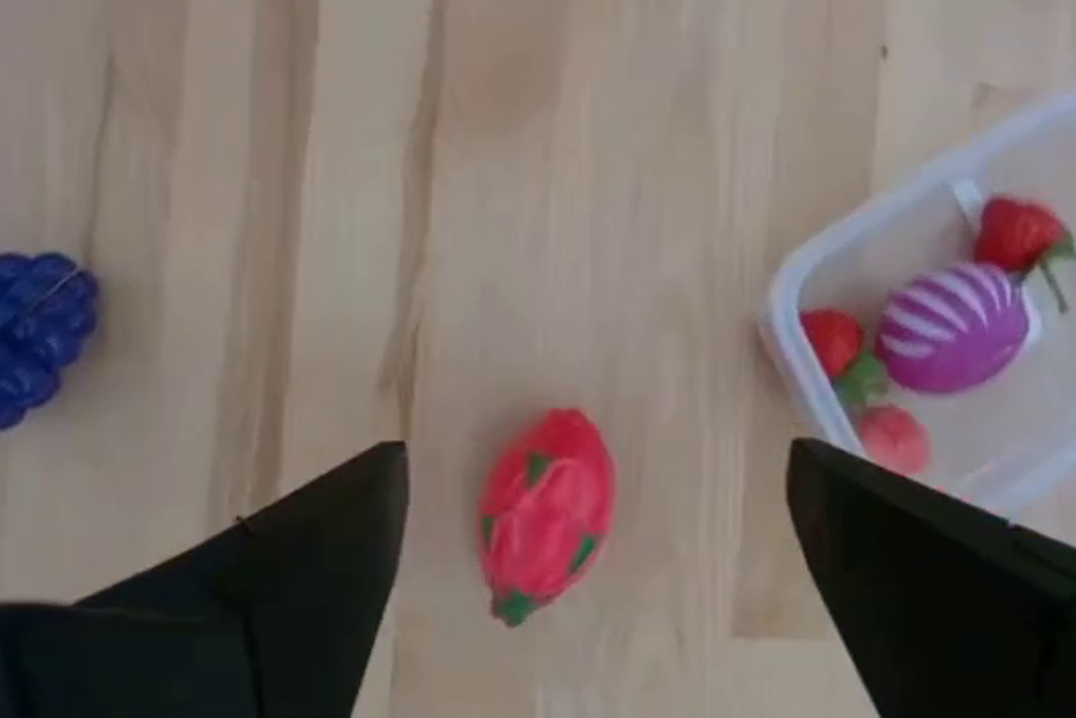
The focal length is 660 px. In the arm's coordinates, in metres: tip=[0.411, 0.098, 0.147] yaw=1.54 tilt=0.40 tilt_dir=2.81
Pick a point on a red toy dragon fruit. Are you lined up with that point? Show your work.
Red toy dragon fruit: at (551, 486)
Where the gripper would land: (511, 408)
Error right in the image ≈ 0.010 m
Error up in the image ≈ -0.024 m
Image right, in the arm's axes = (cos(yaw), sin(yaw)) = (cos(1.54), sin(1.54)) = (0.031, 1.000)
Image up, in the arm's axes = (-sin(yaw), cos(yaw)) = (-1.000, 0.031)
Move = error right × image right + error up × image up = 0.010 × (0.031, 1.000) + (-0.024) × (-1.000, 0.031) = (0.024, 0.009) m
Target = tip + move = (0.411, 0.098) + (0.024, 0.009) = (0.435, 0.107) m
Distance to move = √(0.024² + 0.009²) = 0.026 m
Lined up (within 0.02 m)? 0.026 ≥ 0.02, so no
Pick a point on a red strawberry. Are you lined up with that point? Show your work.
Red strawberry: at (836, 333)
Where the gripper would land: (511, 408)
Error right in the image ≈ 0.121 m
Error up in the image ≈ 0.030 m
Image right, in the arm's axes = (cos(yaw), sin(yaw)) = (cos(1.54), sin(1.54)) = (0.031, 1.000)
Image up, in the arm's axes = (-sin(yaw), cos(yaw)) = (-1.000, 0.031)
Move = error right × image right + error up × image up = 0.121 × (0.031, 1.000) + 0.030 × (-1.000, 0.031) = (-0.026, 0.122) m
Target = tip + move = (0.411, 0.098) + (-0.026, 0.122) = (0.385, 0.220) m
Distance to move = √((-0.026)² + 0.122²) = 0.125 m
Lined up (within 0.02 m)? 0.125 ≥ 0.02, so no
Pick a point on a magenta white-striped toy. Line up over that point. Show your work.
Magenta white-striped toy: at (952, 323)
Where the gripper would land: (511, 408)
Error right in the image ≈ 0.160 m
Error up in the image ≈ 0.033 m
Image right, in the arm's axes = (cos(yaw), sin(yaw)) = (cos(1.54), sin(1.54)) = (0.031, 1.000)
Image up, in the arm's axes = (-sin(yaw), cos(yaw)) = (-1.000, 0.031)
Move = error right × image right + error up × image up = 0.160 × (0.031, 1.000) + 0.033 × (-1.000, 0.031) = (-0.028, 0.161) m
Target = tip + move = (0.411, 0.098) + (-0.028, 0.161) = (0.383, 0.259) m
Distance to move = √((-0.028)² + 0.161²) = 0.163 m
Already lined up (within 0.02 m)? 0.163 ≥ 0.02, so no
